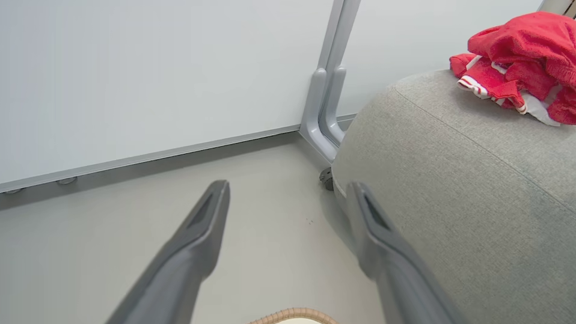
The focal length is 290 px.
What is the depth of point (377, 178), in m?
0.521
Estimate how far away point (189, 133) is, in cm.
68.8
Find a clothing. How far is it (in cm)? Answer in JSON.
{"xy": [538, 58], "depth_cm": 37.6}
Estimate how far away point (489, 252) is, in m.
0.387
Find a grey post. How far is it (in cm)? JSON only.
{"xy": [331, 88], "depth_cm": 80.1}
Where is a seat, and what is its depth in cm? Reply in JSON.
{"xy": [496, 208], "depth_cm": 37.5}
